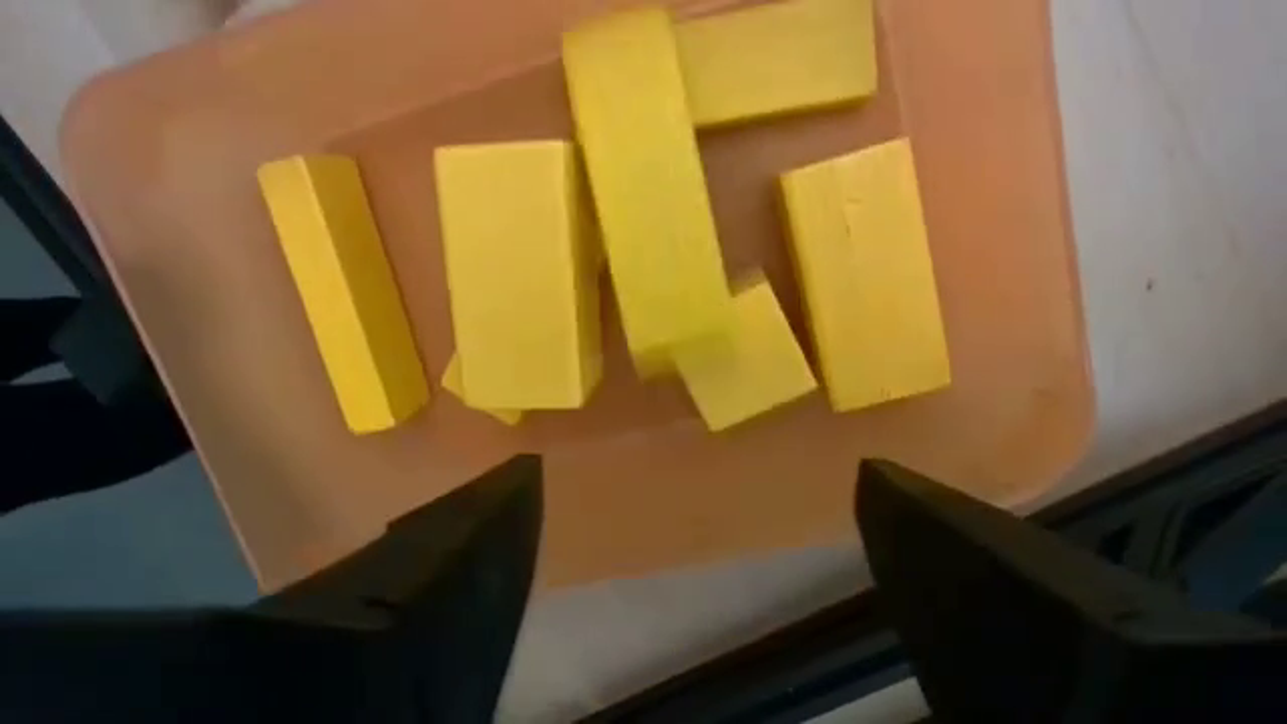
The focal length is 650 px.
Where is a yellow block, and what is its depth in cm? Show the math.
Pixel: (310, 184)
Edges: (302, 158), (391, 425)
Size in the image = sqrt((391 - 302)**2 + (425 - 158)**2) = 281 px
Real size ~ 7.4 cm
Depth = focal length * real size / size in the image = 650 * 7.4 / 281 = 17.1 cm
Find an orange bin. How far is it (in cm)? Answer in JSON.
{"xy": [377, 79], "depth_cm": 18.9}
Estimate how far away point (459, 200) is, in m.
0.142
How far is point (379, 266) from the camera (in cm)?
19.1
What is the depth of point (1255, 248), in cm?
17.5
